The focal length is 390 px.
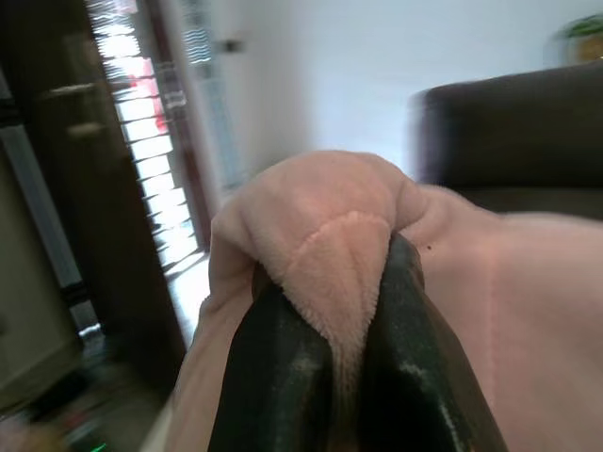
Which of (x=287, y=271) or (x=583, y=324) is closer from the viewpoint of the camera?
(x=287, y=271)

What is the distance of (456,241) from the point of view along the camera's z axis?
0.357 feet

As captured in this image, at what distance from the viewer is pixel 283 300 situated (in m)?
0.061

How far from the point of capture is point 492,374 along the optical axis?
3.30 inches

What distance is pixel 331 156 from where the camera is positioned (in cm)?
7.9

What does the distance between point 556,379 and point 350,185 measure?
62 millimetres

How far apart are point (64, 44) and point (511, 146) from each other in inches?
37.49

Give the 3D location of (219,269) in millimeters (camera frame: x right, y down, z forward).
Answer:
(-23, 12, 103)

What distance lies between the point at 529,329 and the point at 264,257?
67 mm

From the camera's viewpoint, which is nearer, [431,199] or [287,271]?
[287,271]

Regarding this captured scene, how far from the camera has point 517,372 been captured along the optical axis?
0.084 metres

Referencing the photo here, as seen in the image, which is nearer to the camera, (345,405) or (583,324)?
(345,405)

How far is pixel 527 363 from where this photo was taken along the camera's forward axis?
0.085 meters

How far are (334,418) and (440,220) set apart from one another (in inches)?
2.76

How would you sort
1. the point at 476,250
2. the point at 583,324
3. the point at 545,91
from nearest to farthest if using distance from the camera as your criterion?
the point at 583,324, the point at 476,250, the point at 545,91

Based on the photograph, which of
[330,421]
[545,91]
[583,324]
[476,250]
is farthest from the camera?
[545,91]

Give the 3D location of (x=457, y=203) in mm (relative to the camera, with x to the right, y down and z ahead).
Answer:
(49, -7, 123)

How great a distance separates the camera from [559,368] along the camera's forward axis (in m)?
0.083

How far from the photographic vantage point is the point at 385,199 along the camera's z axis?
0.078 meters

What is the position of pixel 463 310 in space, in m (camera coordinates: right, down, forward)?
(0.038, 0.021, 0.093)

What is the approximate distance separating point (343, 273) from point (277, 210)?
1.7 cm

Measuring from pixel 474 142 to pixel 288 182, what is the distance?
0.778m

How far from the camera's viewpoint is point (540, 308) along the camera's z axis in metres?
0.092
